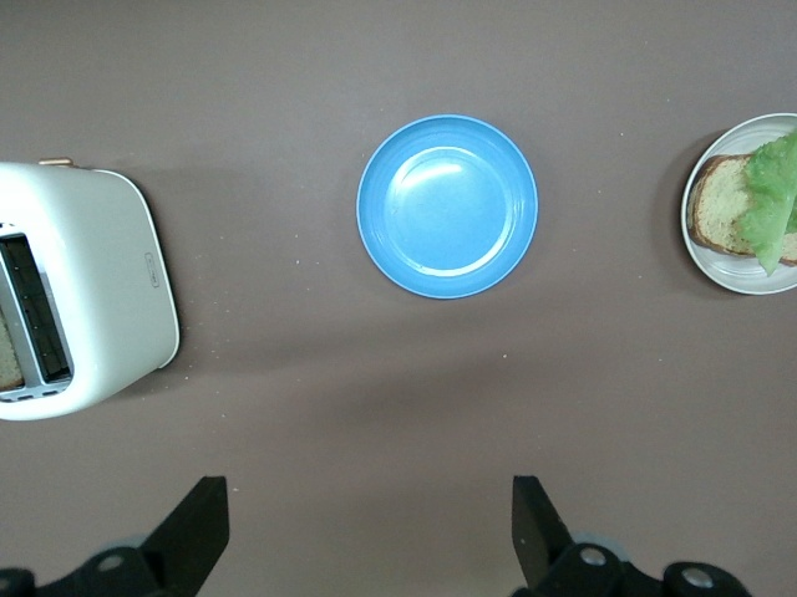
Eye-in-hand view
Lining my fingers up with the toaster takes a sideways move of 26.1 cm left.
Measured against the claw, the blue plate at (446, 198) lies right.
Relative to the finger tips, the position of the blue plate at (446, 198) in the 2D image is higher.
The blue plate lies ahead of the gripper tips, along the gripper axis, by 39.2 cm.
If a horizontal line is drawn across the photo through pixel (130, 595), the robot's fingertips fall above it.
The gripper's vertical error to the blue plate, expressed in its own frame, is 14.7 cm up.
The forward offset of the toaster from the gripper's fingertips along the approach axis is 25.3 cm.
